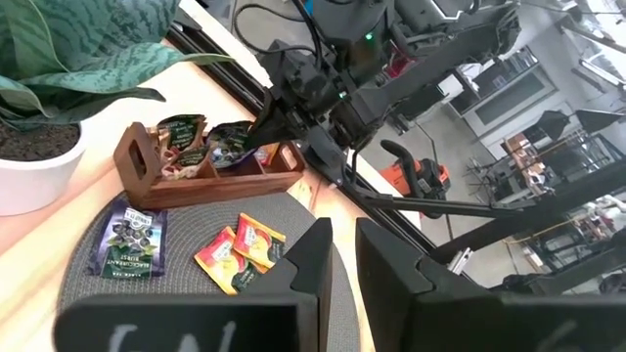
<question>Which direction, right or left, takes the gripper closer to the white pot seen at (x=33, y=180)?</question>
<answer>left</answer>
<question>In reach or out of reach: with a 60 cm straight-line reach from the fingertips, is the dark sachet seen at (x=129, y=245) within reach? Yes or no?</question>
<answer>yes</answer>
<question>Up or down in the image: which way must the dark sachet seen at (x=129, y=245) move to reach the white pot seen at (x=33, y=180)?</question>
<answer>up</answer>
